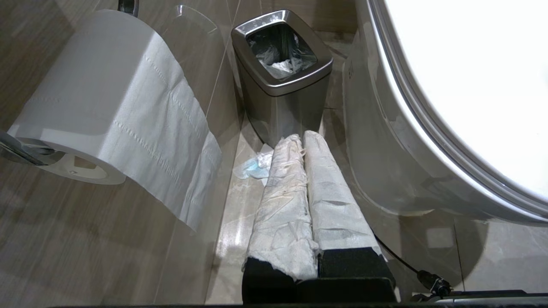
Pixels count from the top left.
depth reading for the point at x=166, y=160	22.7 centimetres.
farther from lens, the point at x=52, y=49 or the point at x=413, y=247	The point at x=413, y=247.
the point at x=151, y=216/the point at x=236, y=113 closer to camera	The point at x=151, y=216.
farther target (the point at x=530, y=197, the point at x=123, y=280)	The point at x=123, y=280.
the point at x=52, y=49 to the point at x=236, y=113 dist	63.5 centimetres.
measured distance the point at x=123, y=280 to the point at x=530, y=197	48.2 centimetres.
